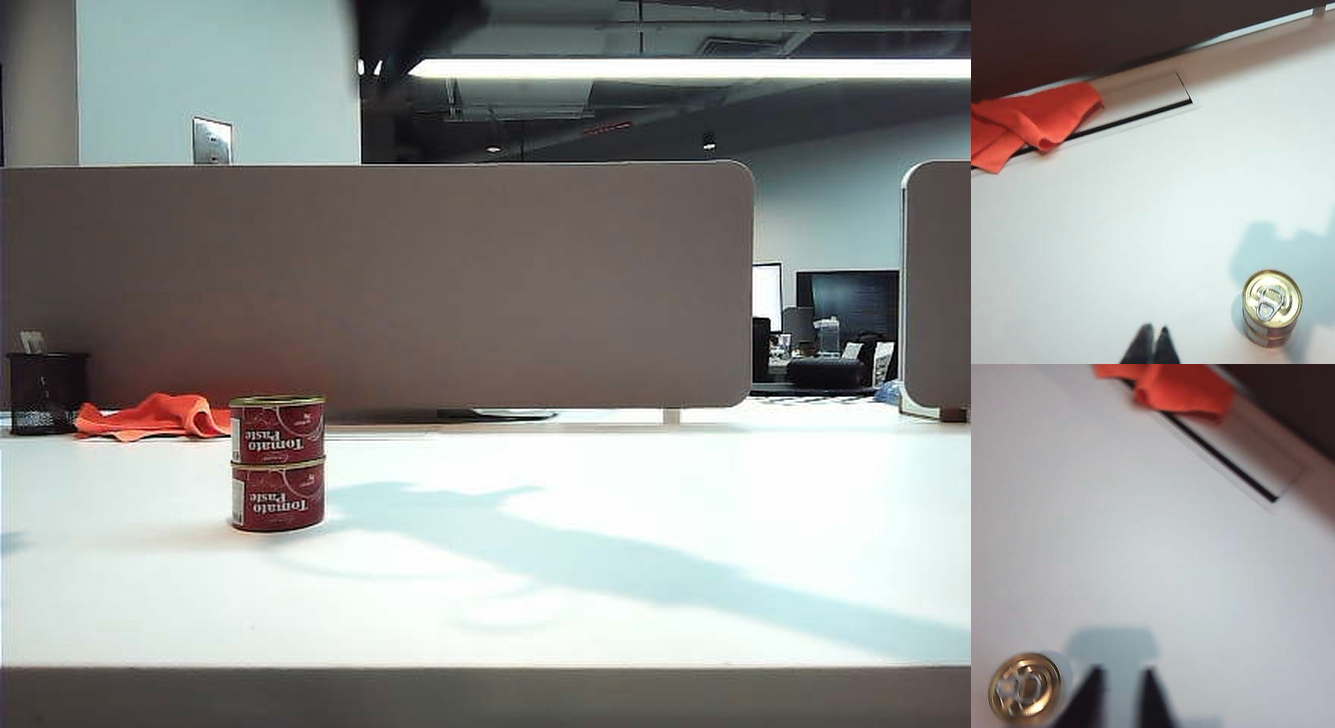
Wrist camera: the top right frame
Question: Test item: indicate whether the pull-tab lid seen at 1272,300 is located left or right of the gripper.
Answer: right

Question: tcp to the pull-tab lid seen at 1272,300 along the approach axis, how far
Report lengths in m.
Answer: 0.184 m

